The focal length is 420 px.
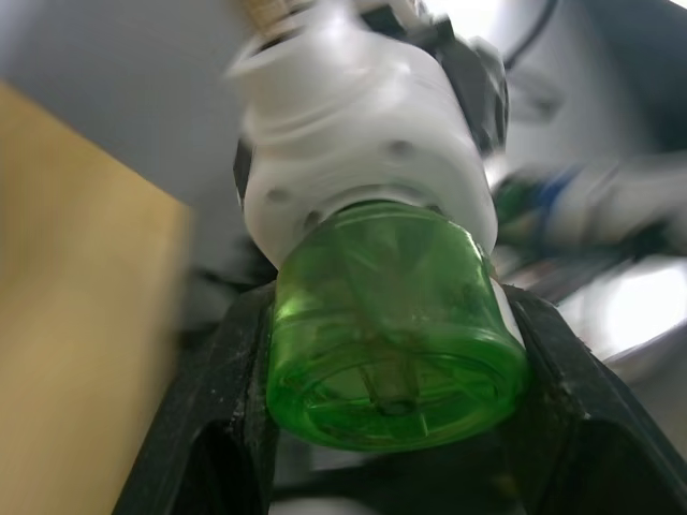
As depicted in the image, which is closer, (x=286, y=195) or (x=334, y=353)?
(x=334, y=353)

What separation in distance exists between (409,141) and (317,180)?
0.019 metres

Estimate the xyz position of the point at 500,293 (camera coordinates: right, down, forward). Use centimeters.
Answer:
(2.7, 0.6, 7.2)

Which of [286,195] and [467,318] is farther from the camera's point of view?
[286,195]

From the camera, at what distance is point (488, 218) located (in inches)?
3.89

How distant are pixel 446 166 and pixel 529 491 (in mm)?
59

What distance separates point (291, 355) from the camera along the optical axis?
0.207ft

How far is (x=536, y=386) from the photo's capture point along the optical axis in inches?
2.55

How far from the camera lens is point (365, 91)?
0.082m

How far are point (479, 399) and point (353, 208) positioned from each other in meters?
0.039

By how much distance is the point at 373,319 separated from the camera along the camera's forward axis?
2.39 inches

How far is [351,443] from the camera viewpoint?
7.7 cm

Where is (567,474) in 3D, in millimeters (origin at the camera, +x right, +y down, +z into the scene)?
(33, 32, 61)

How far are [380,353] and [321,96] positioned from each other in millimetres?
50

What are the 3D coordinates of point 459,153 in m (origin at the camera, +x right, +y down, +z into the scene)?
(0.024, -0.021, 0.085)

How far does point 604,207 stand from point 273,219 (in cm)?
24.1

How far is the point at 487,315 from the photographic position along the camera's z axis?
2.47 inches

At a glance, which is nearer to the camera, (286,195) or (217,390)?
(217,390)

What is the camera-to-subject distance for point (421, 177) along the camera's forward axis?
3.37 inches

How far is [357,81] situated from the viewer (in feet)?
0.270
